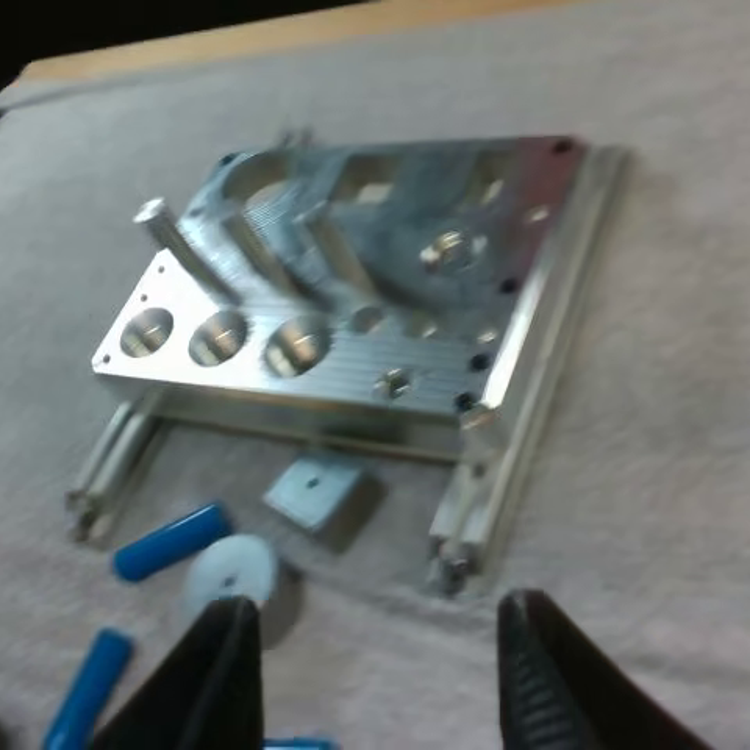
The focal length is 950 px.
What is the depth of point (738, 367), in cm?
44.2
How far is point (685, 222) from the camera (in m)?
0.507
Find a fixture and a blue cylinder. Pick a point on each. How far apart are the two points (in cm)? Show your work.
Fixture: pixel (350, 297), depth ≈ 49.0 cm
Blue cylinder: pixel (171, 539), depth ≈ 49.9 cm
Offset across the image ≈ 15.7 cm
Depth offset = 49.9 - 49.0 = 0.9 cm
Straight-line distance = √(offset across the image² + depth offset²) = √(15.7² + 0.9²) = 15.7 cm
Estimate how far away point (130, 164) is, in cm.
77.5
